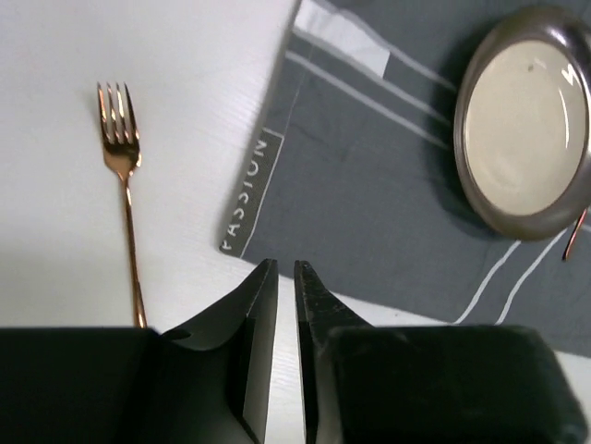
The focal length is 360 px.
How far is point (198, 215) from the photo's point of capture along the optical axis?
0.274 meters

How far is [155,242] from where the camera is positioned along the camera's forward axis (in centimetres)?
26.7

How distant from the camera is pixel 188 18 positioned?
0.827 ft

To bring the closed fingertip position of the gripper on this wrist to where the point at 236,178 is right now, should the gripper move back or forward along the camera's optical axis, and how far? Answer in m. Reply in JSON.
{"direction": "forward", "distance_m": 0.131}

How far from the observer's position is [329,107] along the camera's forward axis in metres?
0.292

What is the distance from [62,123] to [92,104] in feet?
0.076

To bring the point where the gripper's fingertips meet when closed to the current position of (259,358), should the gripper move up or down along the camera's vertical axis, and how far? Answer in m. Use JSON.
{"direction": "down", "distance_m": 0.020}

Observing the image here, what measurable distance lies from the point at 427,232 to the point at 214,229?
7.91 inches

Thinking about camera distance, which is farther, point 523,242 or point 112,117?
point 523,242

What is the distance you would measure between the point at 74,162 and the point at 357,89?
0.723ft

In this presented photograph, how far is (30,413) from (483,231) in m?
0.407

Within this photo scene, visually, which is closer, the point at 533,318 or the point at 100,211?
the point at 100,211

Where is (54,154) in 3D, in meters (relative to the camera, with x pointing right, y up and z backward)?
(-0.161, 0.048, -0.236)

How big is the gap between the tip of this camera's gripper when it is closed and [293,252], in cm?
15.1

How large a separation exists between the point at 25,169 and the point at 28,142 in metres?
0.017

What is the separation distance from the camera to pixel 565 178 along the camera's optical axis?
1.282 feet

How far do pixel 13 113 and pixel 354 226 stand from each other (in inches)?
10.09

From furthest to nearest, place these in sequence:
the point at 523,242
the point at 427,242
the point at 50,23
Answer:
the point at 523,242
the point at 427,242
the point at 50,23

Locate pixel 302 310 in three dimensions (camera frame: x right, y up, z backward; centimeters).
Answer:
(0.1, -2.1, -9.2)

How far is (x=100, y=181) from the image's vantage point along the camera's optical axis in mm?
248

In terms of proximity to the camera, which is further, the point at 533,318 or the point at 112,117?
the point at 533,318

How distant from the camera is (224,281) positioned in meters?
0.289

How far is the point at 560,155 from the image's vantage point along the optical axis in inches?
15.33

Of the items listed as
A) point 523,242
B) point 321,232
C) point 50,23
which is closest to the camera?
point 50,23

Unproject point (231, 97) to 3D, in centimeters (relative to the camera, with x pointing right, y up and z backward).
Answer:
(-5.0, 9.7, -27.0)

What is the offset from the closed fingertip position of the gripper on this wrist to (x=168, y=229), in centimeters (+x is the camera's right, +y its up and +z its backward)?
(-9.1, 1.4, -11.9)

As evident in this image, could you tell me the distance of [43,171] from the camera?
0.772ft
